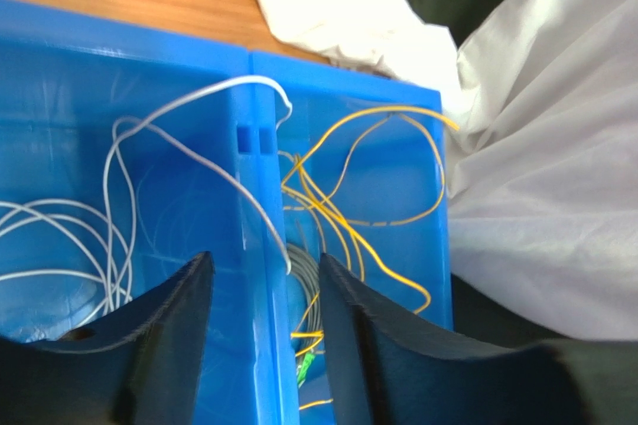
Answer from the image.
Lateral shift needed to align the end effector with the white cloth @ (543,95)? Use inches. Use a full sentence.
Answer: The sideways correction needed to align the end effector with the white cloth @ (543,95) is 8.7 inches right.
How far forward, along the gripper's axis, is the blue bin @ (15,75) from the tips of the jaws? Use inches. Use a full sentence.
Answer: Projected onto the approach axis, the distance from the fingertips to the blue bin @ (15,75) comes to 1.6 inches.
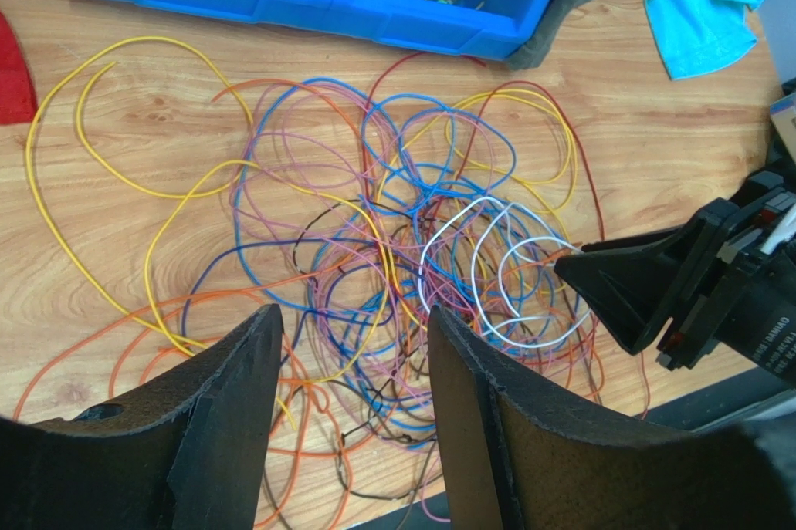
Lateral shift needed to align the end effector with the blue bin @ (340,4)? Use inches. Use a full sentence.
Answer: The sideways correction needed to align the end effector with the blue bin is 0.4 inches left.
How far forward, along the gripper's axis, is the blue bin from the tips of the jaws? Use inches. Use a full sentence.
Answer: Projected onto the approach axis, the distance from the fingertips to the blue bin comes to 9.4 inches.
